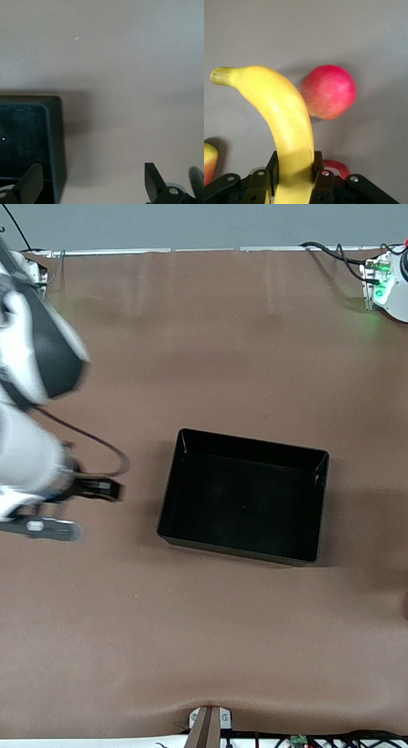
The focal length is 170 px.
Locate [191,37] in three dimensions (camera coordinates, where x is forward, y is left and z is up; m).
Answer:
(0.331, -0.173, 0.125)

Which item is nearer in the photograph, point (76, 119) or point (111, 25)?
point (111, 25)

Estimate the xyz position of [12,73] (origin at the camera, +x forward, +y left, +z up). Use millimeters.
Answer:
(378, 193, 61)

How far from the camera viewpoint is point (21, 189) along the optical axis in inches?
4.49

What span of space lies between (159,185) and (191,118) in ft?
0.98

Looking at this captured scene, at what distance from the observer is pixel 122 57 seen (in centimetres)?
35.2

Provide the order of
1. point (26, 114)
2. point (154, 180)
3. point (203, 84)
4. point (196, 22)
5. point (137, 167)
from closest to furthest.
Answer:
point (154, 180), point (196, 22), point (203, 84), point (26, 114), point (137, 167)

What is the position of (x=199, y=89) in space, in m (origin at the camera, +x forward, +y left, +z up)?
(0.352, -0.201, 0.026)

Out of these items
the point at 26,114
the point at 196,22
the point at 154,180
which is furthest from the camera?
the point at 26,114

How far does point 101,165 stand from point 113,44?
10.94 inches

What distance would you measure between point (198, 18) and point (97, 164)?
0.37 m

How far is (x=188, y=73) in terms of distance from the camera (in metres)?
0.35

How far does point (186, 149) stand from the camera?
38.6 cm

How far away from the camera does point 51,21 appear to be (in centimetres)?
34.7

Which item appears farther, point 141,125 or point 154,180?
point 141,125

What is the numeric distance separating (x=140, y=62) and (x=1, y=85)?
30.5cm

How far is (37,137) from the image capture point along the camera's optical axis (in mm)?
394

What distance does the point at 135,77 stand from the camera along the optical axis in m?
0.36

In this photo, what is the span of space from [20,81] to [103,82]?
0.18 metres

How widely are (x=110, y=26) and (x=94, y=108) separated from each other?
0.559 feet

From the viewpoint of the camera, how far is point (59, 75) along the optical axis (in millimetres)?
373

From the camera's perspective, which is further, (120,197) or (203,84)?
(120,197)

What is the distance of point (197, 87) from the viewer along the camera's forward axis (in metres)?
0.35
